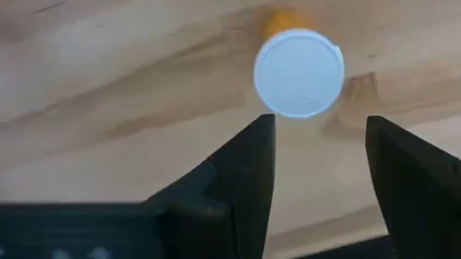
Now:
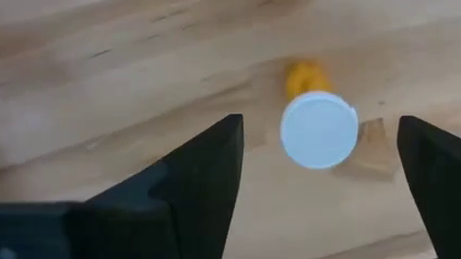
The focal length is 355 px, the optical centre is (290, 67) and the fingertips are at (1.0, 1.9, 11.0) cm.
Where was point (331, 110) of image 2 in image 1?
[311, 49]
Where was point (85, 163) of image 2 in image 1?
[46, 131]
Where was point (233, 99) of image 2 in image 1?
[205, 56]
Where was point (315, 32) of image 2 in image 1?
out of view
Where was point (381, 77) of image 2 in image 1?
[370, 26]
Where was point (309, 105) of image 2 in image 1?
[286, 45]
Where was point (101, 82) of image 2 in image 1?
[58, 40]
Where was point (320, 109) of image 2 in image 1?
[297, 48]
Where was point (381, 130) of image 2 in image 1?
[373, 87]
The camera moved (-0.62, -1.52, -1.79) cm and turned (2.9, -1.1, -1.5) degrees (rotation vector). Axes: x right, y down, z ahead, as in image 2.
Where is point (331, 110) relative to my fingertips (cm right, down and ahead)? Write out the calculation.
Match in image 1: (311, 49)
Lens distortion: small
Without the rotation = (311, 49) rotated by (-2.9, 1.1, 1.5) degrees = (318, 68)
Shift in y = 68 - 110 = -42 px
Pixels from centre = 68 - 67 = 1 px
Depth = (focal length * move down - pixels from centre * move ahead) / shift = (355 * (-1.52) - 1 * (-1.79)) / (-42) = (-539.6 - (-1.79)) / (-42) = -537.81 / (-42) = 12.8 cm
Right of the camera = (x - centre x) * depth / focal length = (331 - 290) * 12.8 / 355 = 1.5 cm
Down from the camera = (y - centre y) * depth / focal length = (110 - 67) * 12.8 / 355 = 1.6 cm
From the fingertips = (right, down, depth) - fingertips = (1.5, 1.6, 12.8) - (1.0, 1.9, 11.0) = (0.5, -0.3, 1.8) cm
Between the fingers? no
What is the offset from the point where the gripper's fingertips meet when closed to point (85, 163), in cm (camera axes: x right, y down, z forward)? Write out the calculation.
Match in image 1: (46, 131)
Lens distortion: small
Without the rotation = (46, 131) rotated by (-2.9, 1.1, 1.5) degrees = (52, 142)
Shift in x = 52 - 85 = -33 px
Pixels from centre = 52 - 290 = -238 px
Depth = (focal length * move right - pixels from centre * move ahead) / shift = (355 * (-0.62) - (-238) * (-1.79)) / (-33) = (-220.1 - 426.02) / (-33) = -646.12 / (-33) = 19.6 cm
Right of the camera = (x - centre x) * depth / focal length = (85 - 290) * 19.6 / 355 = -11.3 cm
Down from the camera = (y - centre y) * depth / focal length = (163 - 67) * 19.6 / 355 = 5.3 cm
From the fingertips = (right, down, depth) - fingertips = (-11.3, 5.3, 19.6) - (1.0, 1.9, 11.0) = (-12.3, 3.4, 8.6) cm
Between the fingers? no
